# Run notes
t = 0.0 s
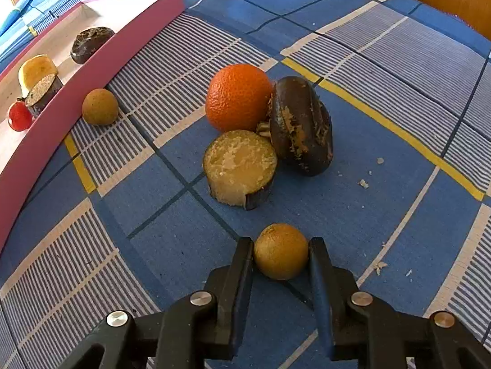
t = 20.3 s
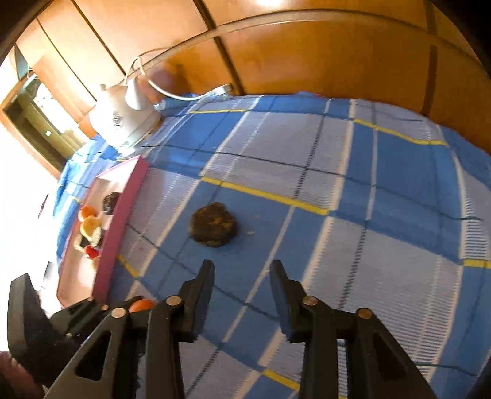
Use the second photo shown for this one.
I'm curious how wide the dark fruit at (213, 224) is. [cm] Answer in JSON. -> {"value_cm": 4.5}
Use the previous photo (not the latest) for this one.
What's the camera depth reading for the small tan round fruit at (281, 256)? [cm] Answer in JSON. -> {"value_cm": 10.6}
